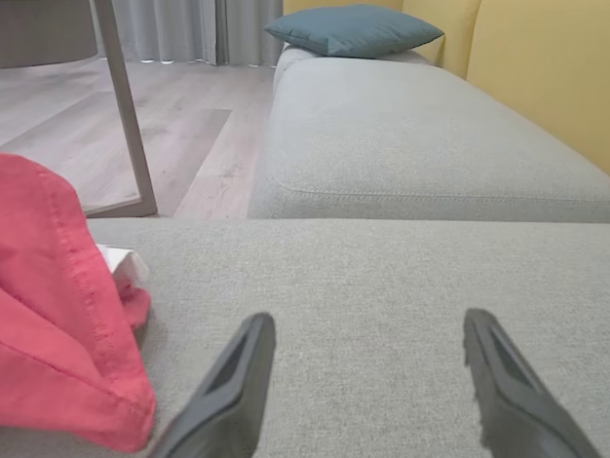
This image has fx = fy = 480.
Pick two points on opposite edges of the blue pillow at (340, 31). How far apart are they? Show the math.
Real size ≈ 63.9 cm
Opposite edges: (266, 31), (440, 31)
Apparent size = 440 − 266 = 174 px
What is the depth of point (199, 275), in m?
0.352
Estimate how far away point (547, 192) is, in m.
0.669
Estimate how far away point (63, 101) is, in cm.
225.8
